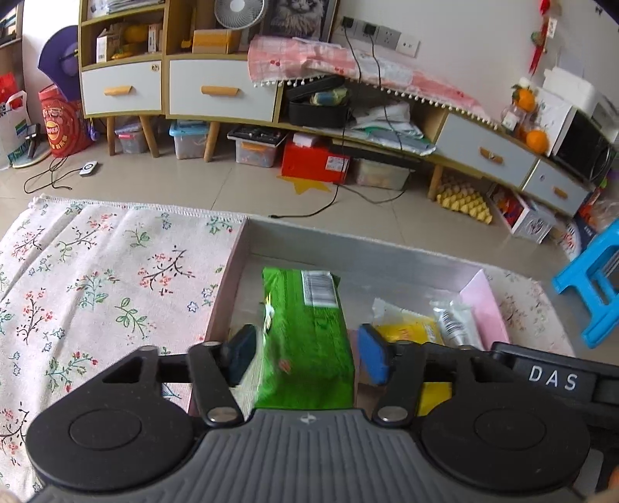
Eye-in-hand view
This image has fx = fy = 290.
Query: I'm checking: point 100,462 further than 0.08 meters from the camera? Reply YES or NO.
Result: NO
Query: I'm checking: point 460,210 further than 2 meters from the camera? Reply YES or NO.
Result: NO
Query: I'm checking: point 497,248 further than 0.6 meters from the camera? Reply YES or NO.
Result: YES
Query: I'm checking: point 223,355 further than 0.2 meters from the camera? Reply YES or NO.
Result: NO
Query: I'm checking: point 337,180 further than 0.5 meters from the camera? Reply YES or NO.
Result: YES
Query: I'm checking: point 477,190 further than 3 meters from the camera? Reply YES or NO.
Result: NO
Query: Checking: how far is point 449,84 from my camera right now? Tell me briefly.
Result: 0.817 meters, roughly.
Query: What's the 3D distance point 497,248 to point 337,180? Tell me briefly.
Result: About 0.699 meters, straight-line.
